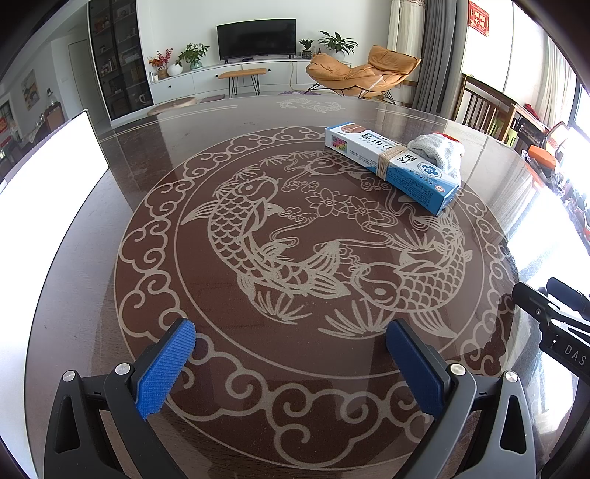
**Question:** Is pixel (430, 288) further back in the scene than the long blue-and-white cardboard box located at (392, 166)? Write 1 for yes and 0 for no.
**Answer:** 0

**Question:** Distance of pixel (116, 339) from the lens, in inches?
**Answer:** approx. 4.2 in

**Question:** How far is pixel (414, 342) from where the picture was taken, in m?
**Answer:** approx. 0.082 m

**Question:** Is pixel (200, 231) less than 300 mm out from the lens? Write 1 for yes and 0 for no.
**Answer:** 1

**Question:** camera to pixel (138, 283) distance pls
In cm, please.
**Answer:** approx. 13.1 cm

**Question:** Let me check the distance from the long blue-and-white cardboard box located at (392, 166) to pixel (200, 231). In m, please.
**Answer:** approx. 0.168 m

